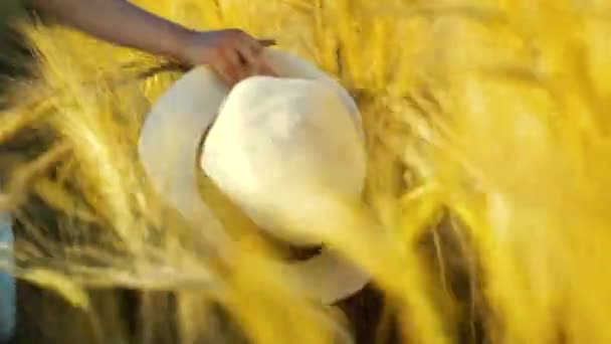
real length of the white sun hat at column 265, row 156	0.34 m
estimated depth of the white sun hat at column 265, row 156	1.64 m
